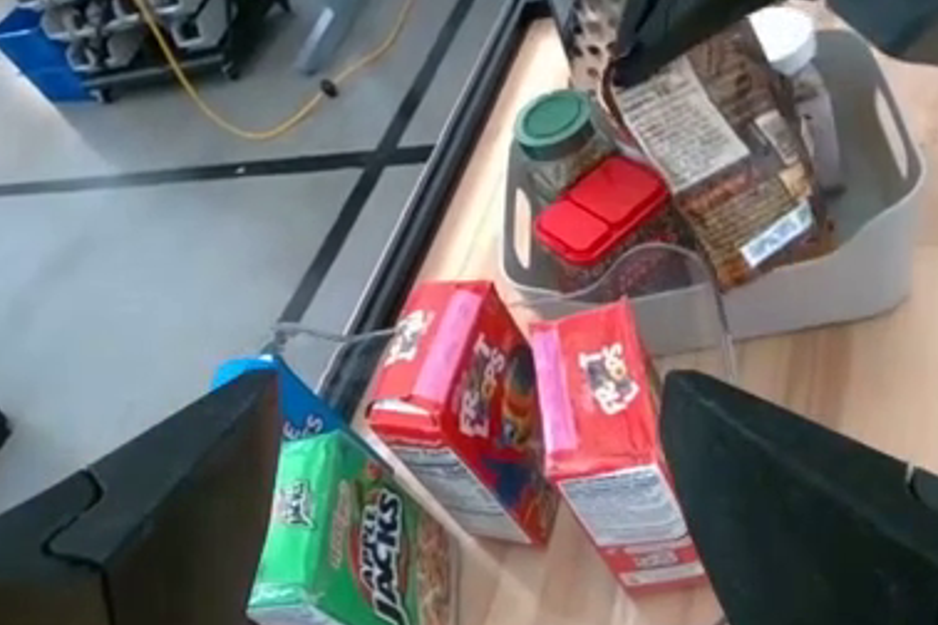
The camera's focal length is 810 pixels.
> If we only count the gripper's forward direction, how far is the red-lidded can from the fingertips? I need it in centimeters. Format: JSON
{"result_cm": 29.7}
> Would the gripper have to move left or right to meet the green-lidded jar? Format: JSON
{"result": "right"}
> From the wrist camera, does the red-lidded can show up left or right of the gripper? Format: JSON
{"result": "right"}
